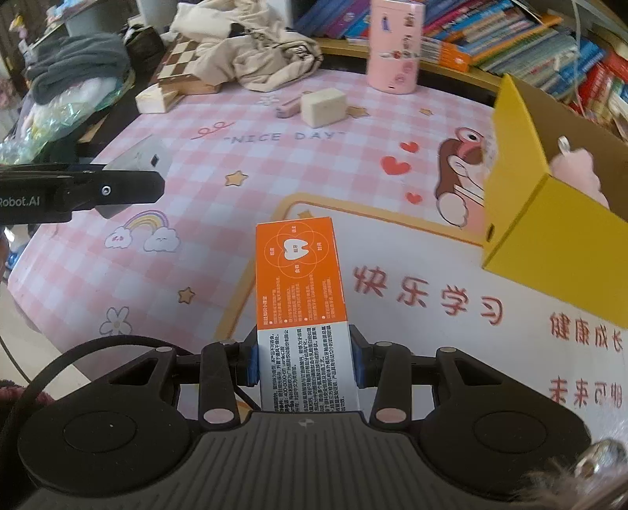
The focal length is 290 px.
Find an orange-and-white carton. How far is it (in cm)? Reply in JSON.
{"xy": [306, 363], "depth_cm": 10.6}
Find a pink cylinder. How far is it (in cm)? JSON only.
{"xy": [395, 29], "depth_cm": 30.9}
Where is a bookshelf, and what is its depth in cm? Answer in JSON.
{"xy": [332, 46], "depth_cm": 44.6}
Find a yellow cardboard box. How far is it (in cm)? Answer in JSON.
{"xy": [550, 239], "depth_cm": 16.6}
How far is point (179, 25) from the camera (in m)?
0.344
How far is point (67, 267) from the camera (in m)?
0.266
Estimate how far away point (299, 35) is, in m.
0.405
